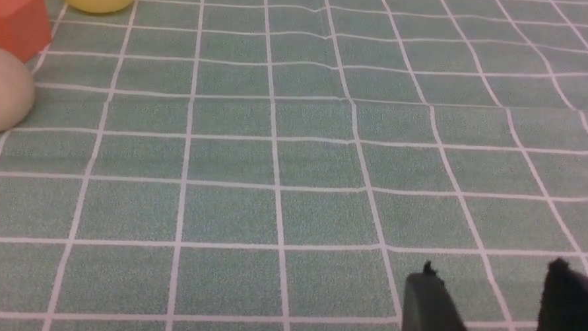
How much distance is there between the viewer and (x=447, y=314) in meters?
0.096

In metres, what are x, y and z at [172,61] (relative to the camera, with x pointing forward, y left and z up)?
(0.383, 0.078, 0.067)

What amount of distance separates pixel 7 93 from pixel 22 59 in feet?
0.218

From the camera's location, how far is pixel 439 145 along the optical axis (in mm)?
341

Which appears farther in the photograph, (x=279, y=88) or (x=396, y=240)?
(x=279, y=88)

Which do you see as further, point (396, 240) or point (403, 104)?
point (403, 104)

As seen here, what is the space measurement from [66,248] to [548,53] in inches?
13.48

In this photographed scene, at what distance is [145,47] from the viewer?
392 millimetres

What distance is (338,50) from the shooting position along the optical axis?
406 mm

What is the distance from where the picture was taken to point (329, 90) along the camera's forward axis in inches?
14.57

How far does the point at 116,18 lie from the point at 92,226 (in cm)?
19.8

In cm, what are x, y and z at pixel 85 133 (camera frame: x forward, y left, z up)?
(32.3, 11.5, 1.8)

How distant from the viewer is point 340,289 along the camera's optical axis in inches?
10.25

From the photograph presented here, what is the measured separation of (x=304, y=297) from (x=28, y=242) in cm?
12.7

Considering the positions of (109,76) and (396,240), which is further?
(109,76)

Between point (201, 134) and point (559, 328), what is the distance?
25.0 centimetres

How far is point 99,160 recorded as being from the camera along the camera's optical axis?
30.8 centimetres

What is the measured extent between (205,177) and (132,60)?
12.0 cm

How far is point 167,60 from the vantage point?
383mm

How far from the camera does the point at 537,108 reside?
0.377 m

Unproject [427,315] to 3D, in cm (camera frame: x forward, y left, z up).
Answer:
(9.6, -2.1, -2.4)
